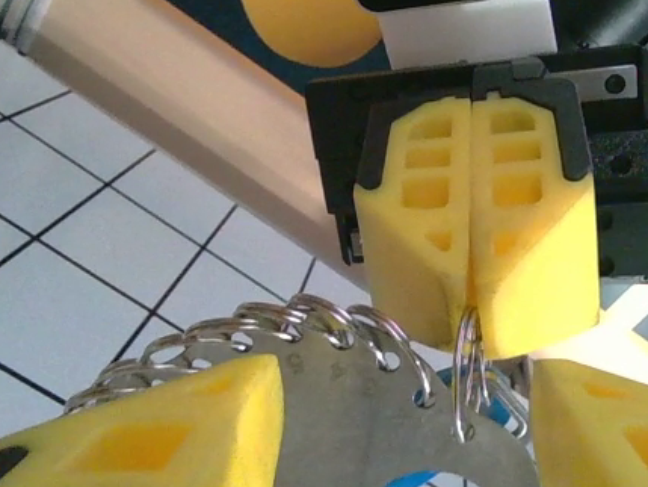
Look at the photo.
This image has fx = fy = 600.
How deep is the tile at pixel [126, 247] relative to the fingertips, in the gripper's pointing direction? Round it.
33 cm

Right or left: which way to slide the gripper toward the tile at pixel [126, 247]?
Left

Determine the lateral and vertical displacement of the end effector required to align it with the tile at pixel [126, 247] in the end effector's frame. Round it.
Left: 22 cm and down: 20 cm

